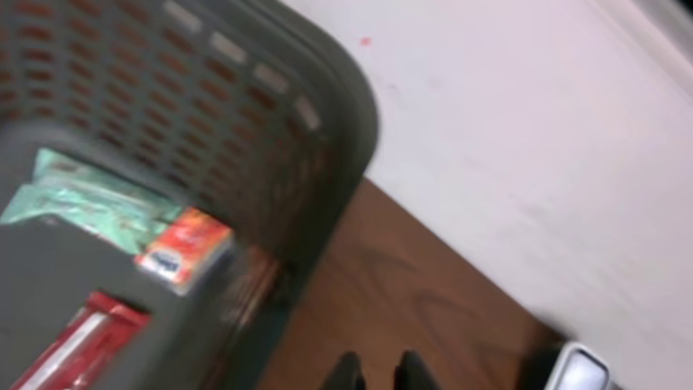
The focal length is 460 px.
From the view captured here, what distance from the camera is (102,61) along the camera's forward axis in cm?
37.6

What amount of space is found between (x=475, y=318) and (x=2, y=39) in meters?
0.581

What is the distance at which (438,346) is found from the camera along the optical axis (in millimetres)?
574

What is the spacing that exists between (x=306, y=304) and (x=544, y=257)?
1.012ft

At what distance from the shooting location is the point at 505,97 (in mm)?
468

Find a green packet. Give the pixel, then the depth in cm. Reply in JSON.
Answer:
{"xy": [89, 199], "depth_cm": 41.3}

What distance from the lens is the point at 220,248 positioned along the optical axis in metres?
0.442

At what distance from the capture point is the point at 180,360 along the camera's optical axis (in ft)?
1.328

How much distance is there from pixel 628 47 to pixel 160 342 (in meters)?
0.483

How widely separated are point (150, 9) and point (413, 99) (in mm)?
287

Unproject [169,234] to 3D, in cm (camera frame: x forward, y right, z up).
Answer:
(43.1, -16.2, -3.7)

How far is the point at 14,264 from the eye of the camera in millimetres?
393

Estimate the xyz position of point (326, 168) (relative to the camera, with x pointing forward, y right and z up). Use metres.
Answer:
(0.310, -0.013, 0.018)

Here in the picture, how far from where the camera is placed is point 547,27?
0.408 meters

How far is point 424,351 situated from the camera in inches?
22.20

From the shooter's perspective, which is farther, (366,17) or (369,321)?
(369,321)

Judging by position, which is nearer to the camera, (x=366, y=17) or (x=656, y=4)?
(x=656, y=4)
